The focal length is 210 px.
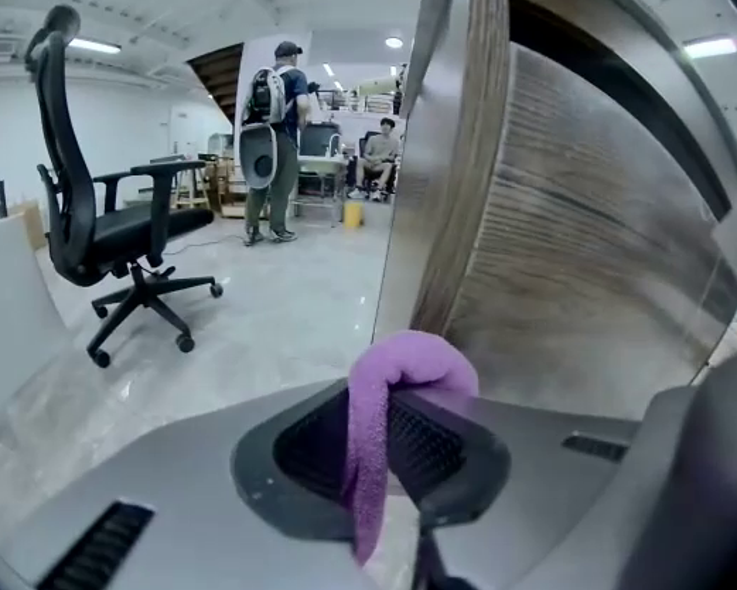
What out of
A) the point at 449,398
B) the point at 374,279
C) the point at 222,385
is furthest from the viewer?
the point at 374,279

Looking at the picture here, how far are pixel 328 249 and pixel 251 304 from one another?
3.074 ft

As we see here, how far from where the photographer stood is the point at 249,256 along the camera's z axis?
140.7 cm

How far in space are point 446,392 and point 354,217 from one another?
2.546 m

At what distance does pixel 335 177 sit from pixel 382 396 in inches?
107.77

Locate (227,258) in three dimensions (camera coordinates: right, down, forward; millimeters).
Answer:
(-1009, -250, 1335)

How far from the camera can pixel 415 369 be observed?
0.311 ft

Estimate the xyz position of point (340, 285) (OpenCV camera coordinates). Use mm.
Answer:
(-165, -57, 1240)

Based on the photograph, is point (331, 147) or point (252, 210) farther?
point (331, 147)

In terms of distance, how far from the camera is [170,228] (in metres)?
0.526

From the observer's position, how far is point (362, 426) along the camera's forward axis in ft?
0.296

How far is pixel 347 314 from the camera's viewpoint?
1.007m

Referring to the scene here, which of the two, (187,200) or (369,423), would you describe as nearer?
(369,423)

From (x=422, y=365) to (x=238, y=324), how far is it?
92.6cm

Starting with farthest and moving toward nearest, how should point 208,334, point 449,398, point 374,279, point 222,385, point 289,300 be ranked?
point 374,279 → point 289,300 → point 208,334 → point 222,385 → point 449,398

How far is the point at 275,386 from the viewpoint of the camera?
61.7cm

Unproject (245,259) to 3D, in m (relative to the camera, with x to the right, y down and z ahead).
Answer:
(-0.867, -0.240, 1.359)

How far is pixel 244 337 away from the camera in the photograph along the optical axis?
0.762 metres

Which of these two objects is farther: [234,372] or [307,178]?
[307,178]

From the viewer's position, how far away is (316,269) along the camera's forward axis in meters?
1.383

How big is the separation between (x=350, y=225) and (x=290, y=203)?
32.50 inches

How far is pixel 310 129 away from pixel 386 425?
315.6 cm

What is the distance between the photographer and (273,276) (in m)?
1.218
